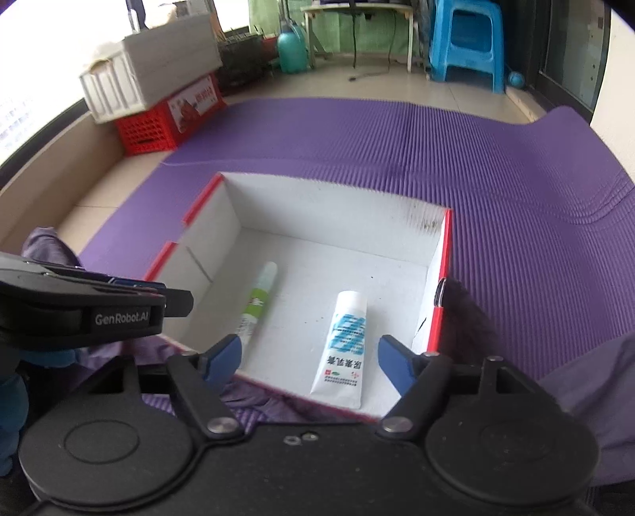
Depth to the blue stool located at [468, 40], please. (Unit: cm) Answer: Around 84.6 cm.
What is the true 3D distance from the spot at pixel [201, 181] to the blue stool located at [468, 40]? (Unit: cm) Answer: It's about 124.4 cm.
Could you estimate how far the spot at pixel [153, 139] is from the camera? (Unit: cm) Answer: Estimated at 73.1 cm.
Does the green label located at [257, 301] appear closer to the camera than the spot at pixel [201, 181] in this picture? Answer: yes
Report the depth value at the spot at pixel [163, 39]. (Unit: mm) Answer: Approximately 548 mm.
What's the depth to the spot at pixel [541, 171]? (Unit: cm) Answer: Close to 50.3 cm.
